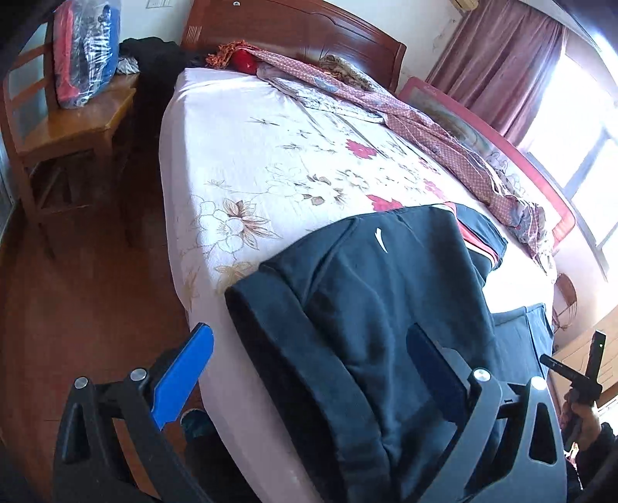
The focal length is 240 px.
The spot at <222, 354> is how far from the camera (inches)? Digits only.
6
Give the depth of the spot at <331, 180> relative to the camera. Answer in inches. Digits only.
14
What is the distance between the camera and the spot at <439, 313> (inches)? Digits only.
9
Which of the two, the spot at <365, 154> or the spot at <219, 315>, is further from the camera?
spot at <365, 154>
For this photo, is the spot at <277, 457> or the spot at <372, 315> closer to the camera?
spot at <277, 457>
